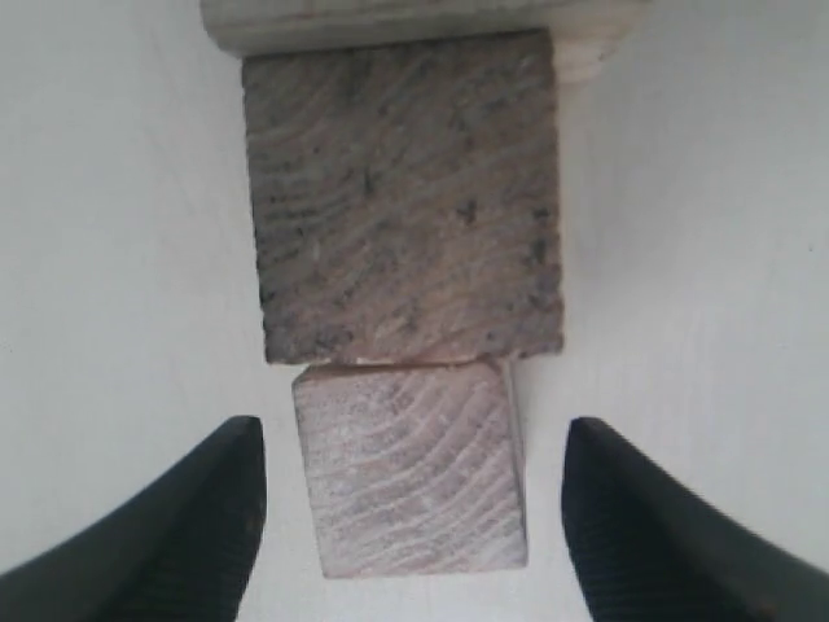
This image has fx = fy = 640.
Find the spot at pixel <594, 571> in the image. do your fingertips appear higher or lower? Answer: higher
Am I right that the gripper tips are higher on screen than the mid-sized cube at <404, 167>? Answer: no
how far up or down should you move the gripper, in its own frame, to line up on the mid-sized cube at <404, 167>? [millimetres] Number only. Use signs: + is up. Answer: 55
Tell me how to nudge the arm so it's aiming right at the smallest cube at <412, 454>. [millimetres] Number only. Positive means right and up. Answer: 0, 6
